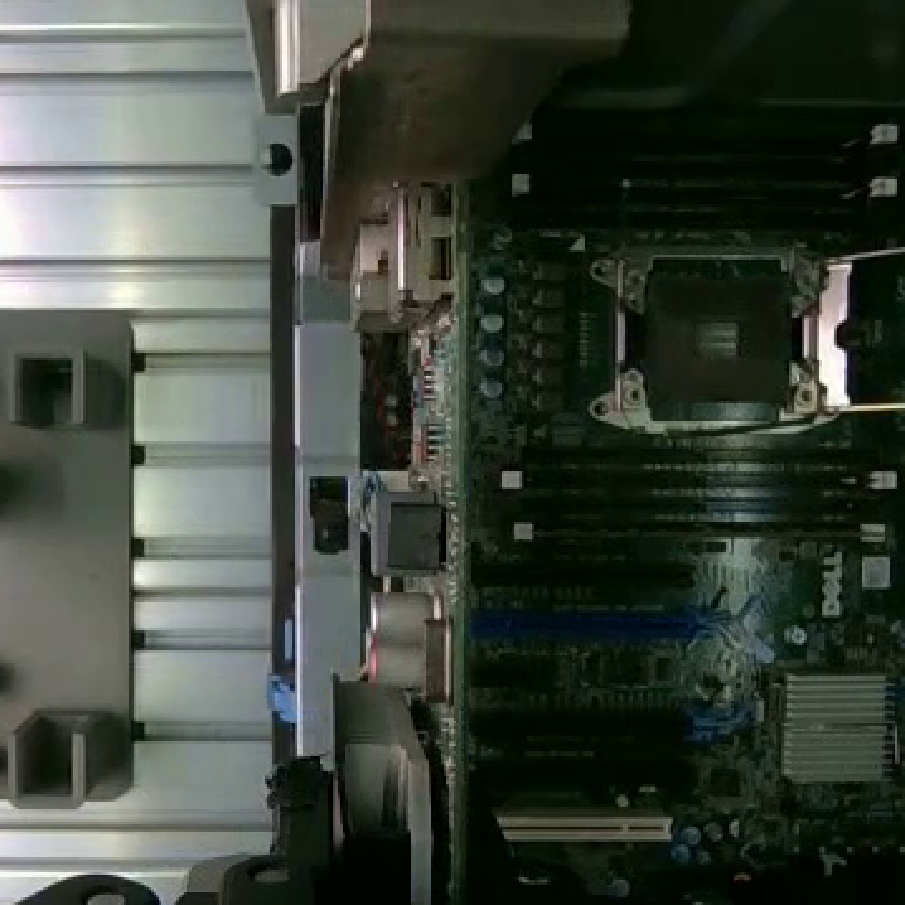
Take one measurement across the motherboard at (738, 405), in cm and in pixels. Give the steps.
Physical size ≈ 29.7 cm
Endpoints: (732, 142), (751, 868)
Size in pixels = √((751 - 732)² + (868 - 142)²) = 726 px
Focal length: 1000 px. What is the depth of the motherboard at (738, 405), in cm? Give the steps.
Depth = focal length × physical size / size in pixels = 1000 × 29.7 / 726 = 40.9 cm
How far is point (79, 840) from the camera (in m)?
0.433
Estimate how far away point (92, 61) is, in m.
0.420
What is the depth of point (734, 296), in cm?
39.9
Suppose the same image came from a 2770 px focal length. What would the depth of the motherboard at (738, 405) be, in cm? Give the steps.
Depth = focal length × physical size / size in pixels = 2770 × 29.7 / 726 = 113.3 cm
